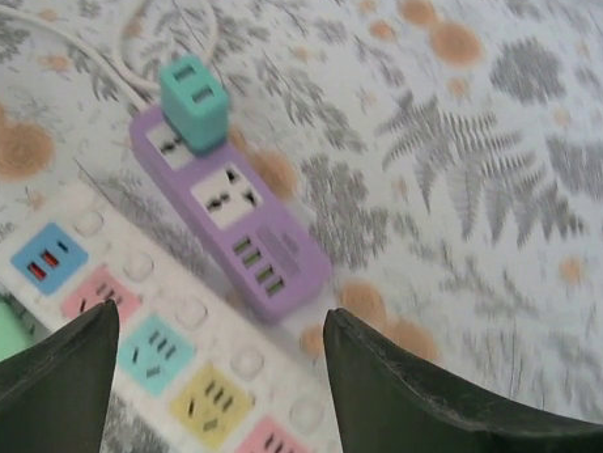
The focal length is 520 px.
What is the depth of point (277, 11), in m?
0.409
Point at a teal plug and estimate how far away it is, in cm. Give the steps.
Position in the image: (192, 97)
Edge pixels: (166, 66), (223, 141)
Size in the image = sqrt((223 - 166)**2 + (141 - 66)**2) = 94 px
Real size ~ 5.5 cm
Depth = focal length * real size / size in the image = 520 * 5.5 / 94 = 30.4 cm
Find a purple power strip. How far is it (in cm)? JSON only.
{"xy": [266, 253], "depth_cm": 30.6}
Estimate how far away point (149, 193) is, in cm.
35.1
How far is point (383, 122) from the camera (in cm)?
37.6
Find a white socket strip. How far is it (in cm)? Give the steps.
Position in the image: (221, 339)
Edge pixels: (155, 430), (255, 329)
Size in the image = sqrt((255 - 155)**2 + (430 - 329)**2) = 142 px
Real size ~ 7.6 cm
Depth = focal length * real size / size in the image = 520 * 7.6 / 142 = 27.8 cm
